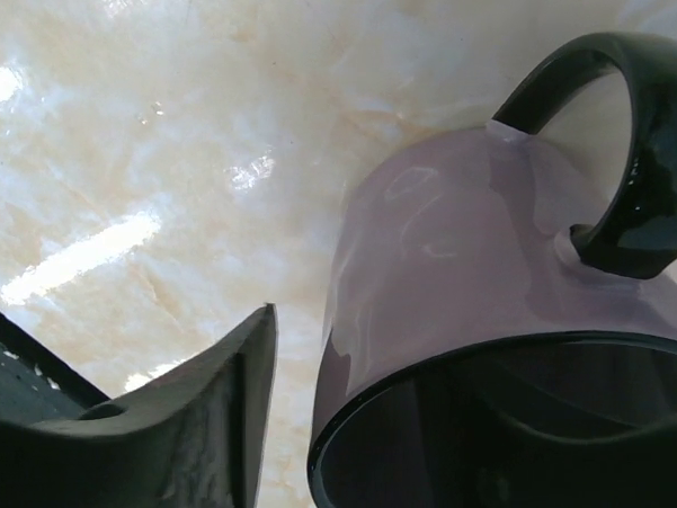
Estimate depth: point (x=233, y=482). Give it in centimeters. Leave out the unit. 8.9
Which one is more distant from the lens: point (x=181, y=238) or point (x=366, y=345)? point (x=181, y=238)
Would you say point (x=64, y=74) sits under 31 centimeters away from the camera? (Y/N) Y
